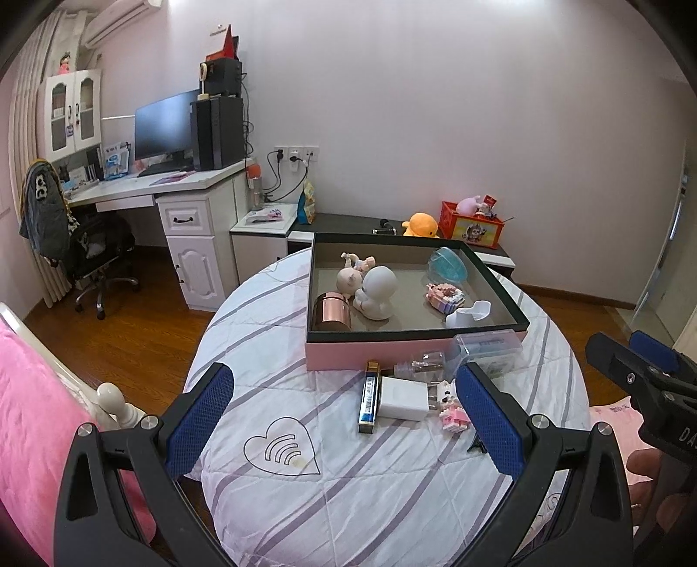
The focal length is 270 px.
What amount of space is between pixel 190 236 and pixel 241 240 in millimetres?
266

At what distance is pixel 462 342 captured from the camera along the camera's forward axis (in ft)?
0.848

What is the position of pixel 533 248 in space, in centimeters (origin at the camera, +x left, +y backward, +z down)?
(-132.6, -150.7, -26.4)

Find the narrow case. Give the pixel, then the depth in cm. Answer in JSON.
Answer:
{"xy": [369, 404], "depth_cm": 23.9}

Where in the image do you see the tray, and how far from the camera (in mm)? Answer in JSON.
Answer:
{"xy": [392, 356], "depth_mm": 282}

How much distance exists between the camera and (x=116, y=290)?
1413mm

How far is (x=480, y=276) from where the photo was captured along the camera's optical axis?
0.404m

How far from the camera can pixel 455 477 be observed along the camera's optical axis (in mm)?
185

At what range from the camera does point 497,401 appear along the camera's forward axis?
0.074 m

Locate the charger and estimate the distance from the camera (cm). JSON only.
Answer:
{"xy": [403, 398], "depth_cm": 24.2}

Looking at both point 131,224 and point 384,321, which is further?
point 131,224

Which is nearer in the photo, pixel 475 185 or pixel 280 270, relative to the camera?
pixel 280 270

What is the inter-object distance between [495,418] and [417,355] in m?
0.217

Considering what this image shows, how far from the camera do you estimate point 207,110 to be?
3.017ft

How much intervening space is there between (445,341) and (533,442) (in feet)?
0.747

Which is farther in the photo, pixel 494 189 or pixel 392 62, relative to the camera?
pixel 494 189

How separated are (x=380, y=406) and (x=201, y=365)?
20.7cm

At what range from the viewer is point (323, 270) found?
45.1 centimetres

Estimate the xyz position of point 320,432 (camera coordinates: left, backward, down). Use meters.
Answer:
(0.020, -0.226, 0.136)

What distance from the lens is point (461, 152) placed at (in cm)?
125.5
